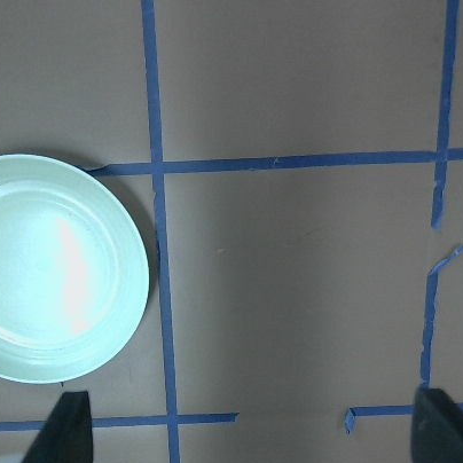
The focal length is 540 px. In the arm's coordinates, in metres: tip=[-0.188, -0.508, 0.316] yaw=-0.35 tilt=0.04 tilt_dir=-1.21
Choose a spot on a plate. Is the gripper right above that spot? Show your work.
Plate: pixel (31, 269)
Going straight down, the gripper lands at: (224, 234)
Offset right in the picture: about -0.168 m
Offset up in the picture: about -0.026 m
Picture right, in the arm's axes = (cos(yaw), sin(yaw)) = (cos(-0.35), sin(-0.35)) = (0.939, -0.343)
Picture up, in the arm's axes = (-sin(yaw), cos(yaw)) = (0.343, 0.939)
Move = offset right * picture right + offset up * picture up = -0.168 * (0.939, -0.343) + (-0.026) * (0.343, 0.939) = (-0.167, 0.033) m
New position = tip + move = (-0.188, -0.508) + (-0.167, 0.033) = (-0.355, -0.475) m
Distance to move = sqrt((-0.167)^2 + 0.033^2) = 0.170 m
Lined up (within 0.02 m)? 0.170 >= 0.02, so no
